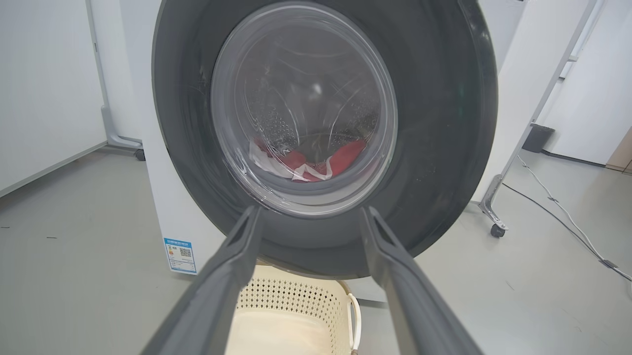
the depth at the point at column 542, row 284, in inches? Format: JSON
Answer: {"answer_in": 32.4}
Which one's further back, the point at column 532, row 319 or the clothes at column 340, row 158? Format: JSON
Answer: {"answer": "point at column 532, row 319"}
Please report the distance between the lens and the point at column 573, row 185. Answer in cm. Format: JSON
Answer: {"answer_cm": 192.4}
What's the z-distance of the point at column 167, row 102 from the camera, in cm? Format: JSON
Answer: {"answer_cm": 37.1}
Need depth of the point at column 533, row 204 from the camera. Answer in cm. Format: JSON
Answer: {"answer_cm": 145.3}
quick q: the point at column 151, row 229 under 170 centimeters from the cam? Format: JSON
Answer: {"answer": true}
